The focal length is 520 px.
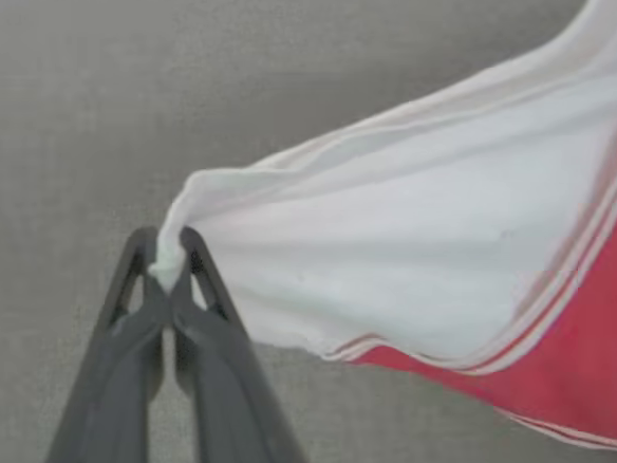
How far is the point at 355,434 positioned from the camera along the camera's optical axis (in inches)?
10.76

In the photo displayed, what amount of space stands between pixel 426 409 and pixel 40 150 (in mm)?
247

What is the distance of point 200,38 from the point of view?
32.2 cm

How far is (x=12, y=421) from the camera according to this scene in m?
0.240

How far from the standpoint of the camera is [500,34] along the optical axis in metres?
0.360

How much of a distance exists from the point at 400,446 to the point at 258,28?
250 mm

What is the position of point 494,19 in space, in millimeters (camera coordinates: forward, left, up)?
(365, -122, 141)

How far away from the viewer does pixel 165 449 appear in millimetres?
240

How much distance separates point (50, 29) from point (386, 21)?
224 millimetres

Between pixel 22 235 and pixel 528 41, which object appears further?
pixel 528 41

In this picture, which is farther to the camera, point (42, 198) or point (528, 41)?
point (528, 41)

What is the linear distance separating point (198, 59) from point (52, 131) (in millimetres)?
103

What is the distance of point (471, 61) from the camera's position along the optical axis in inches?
13.72

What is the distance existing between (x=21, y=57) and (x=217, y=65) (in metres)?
0.130

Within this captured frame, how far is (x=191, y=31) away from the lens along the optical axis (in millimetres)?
322

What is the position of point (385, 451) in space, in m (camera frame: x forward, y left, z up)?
(0.275, -0.034, -0.102)

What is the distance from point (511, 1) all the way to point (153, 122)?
255 millimetres

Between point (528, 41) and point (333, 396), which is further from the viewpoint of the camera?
point (528, 41)

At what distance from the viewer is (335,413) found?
273mm

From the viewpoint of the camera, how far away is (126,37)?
12.31 inches

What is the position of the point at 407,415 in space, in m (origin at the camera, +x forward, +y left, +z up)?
(0.281, -0.045, -0.087)
